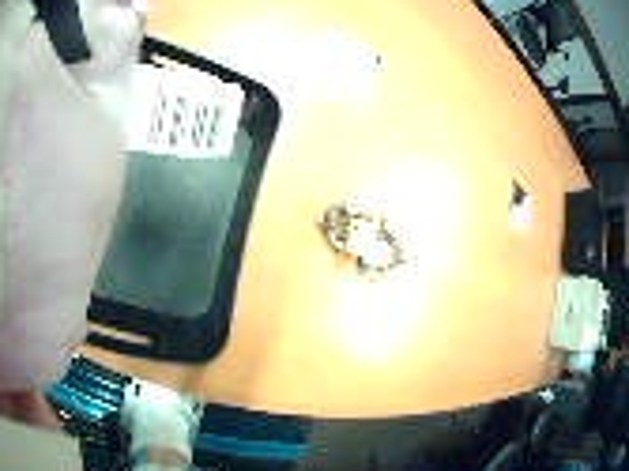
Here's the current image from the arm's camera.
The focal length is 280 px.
> Estimate the distance from the camera to point [457, 243].
68.0 cm
> Tell me the distance from the viewpoint to point [193, 386].
44.2 cm
> What depth does the camera see point [585, 81] at?
185.4 cm
